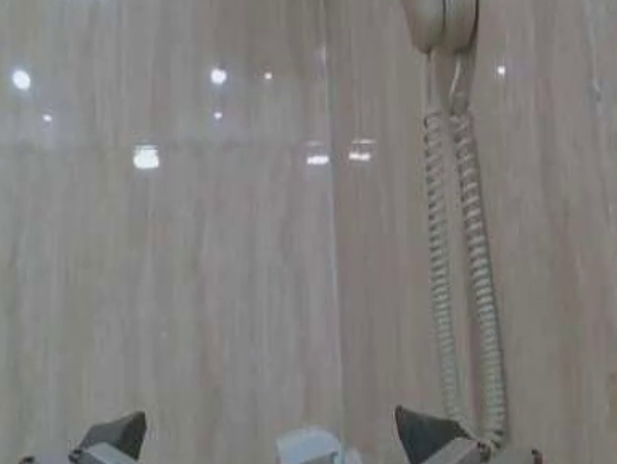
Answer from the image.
Input: From where this photo was taken, how far away is the point at column 216, row 350?
Output: About 75.5cm.
Input: The point at column 184, row 89 from the point at column 129, row 99, distance?
Output: About 8.7cm.
Input: how far away is the point at column 129, row 99 from the camera in this shot
Output: About 80.4cm.
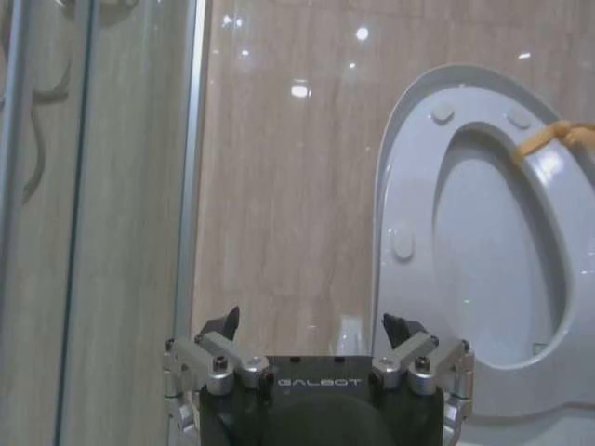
Input: From where this photo was taken, how far away is the point at column 530, row 329?
Output: About 47.5cm.
Input: The point at column 231, row 253 from the point at column 265, row 257, distance?
Output: About 8.6cm.
Input: how far away is the point at column 364, row 169 from the camera in this shot
Output: About 79.0cm.
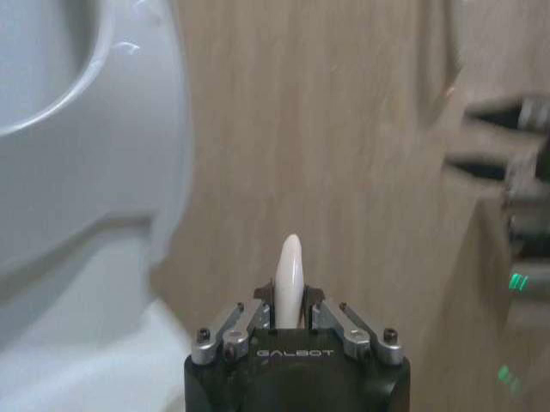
Input: From where this photo was taken, how far away is the point at column 88, row 296?
Output: About 22.8cm.
Input: The point at column 176, row 63 from the point at column 91, row 224, distance?
Output: About 14.9cm.
Input: how far away is the point at column 91, row 224 from the camera in this shot
Output: About 22.2cm.
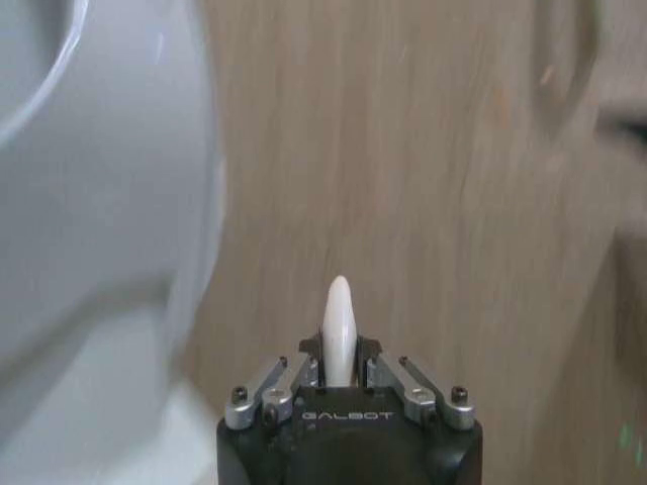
Input: From where this photo was taken, how far away is the point at column 156, row 401?
Output: About 23.5cm.
Input: The point at column 370, row 131 from the point at column 28, row 298, distance?
Output: About 39.3cm.
Input: how far away is the point at column 28, row 298 from the camera in this shot
Output: About 15.8cm.
